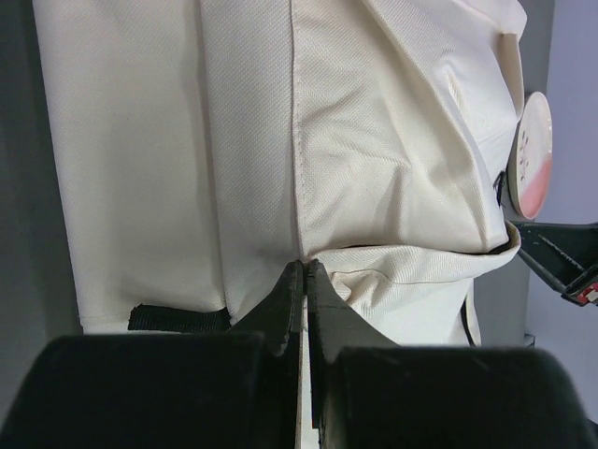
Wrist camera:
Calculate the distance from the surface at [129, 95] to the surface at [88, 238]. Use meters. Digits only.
0.053
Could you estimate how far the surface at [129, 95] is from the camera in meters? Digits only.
0.124
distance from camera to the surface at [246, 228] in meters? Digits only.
0.140
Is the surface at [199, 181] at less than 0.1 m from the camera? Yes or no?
no
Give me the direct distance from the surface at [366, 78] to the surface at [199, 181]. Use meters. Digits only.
0.076
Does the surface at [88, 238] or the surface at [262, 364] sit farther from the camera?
surface at [88, 238]
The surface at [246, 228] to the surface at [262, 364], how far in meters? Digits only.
0.102
